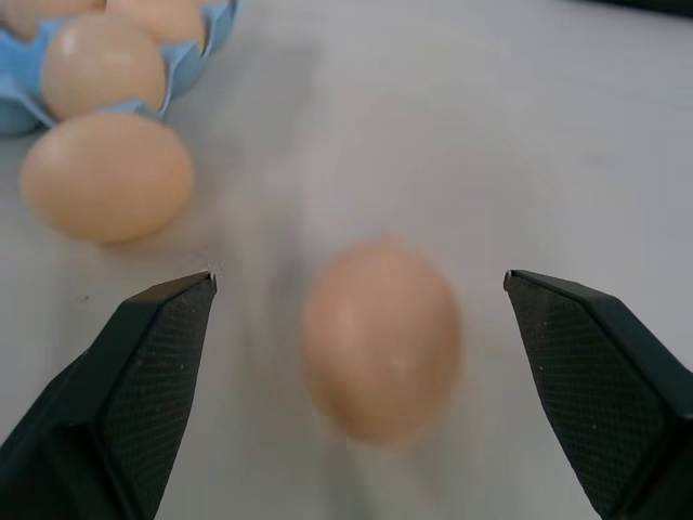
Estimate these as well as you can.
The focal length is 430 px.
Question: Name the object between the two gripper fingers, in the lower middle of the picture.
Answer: It is a brown egg.

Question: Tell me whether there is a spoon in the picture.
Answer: No, there is no spoon in view.

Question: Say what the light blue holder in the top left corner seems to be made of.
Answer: Molded plastic or pulp

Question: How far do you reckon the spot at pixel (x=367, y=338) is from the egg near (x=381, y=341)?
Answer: About 0.3 centimeters

